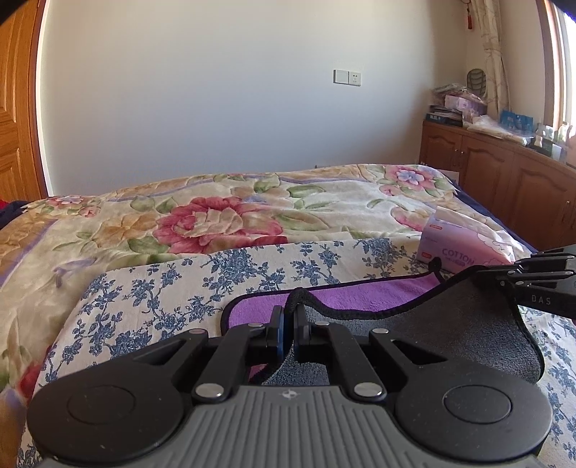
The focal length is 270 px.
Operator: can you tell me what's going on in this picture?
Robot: two black grippers are holding up a dark grey cloth with a black edge over a purple cloth, on a bed with floral covers.
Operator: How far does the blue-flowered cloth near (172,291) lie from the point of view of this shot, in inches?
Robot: Approx. 11.9 inches.
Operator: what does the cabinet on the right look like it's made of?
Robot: it looks like it's made of reddish-brown wood.
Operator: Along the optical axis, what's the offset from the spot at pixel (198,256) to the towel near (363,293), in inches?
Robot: Approx. -2.7 inches.
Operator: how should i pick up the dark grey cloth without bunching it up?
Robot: pinch its edges and lift gently
